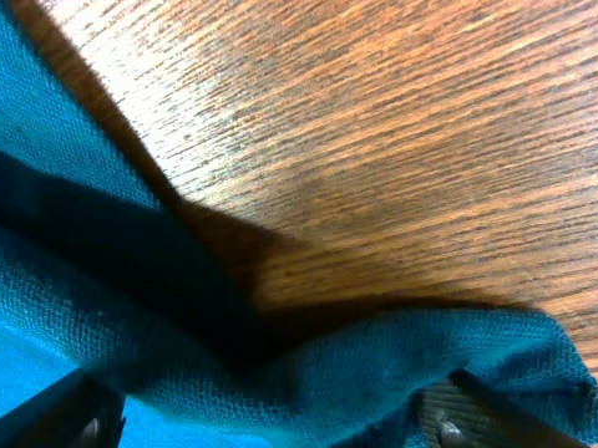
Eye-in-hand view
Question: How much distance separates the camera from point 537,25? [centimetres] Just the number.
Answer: 6.3

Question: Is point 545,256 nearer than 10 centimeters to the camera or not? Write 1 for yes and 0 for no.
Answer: 1

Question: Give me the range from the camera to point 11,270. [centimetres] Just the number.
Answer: 7.9

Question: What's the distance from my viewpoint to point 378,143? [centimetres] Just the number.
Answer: 7.6

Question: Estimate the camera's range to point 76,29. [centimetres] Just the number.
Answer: 7.8

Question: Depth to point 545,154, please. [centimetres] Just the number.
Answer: 7.1

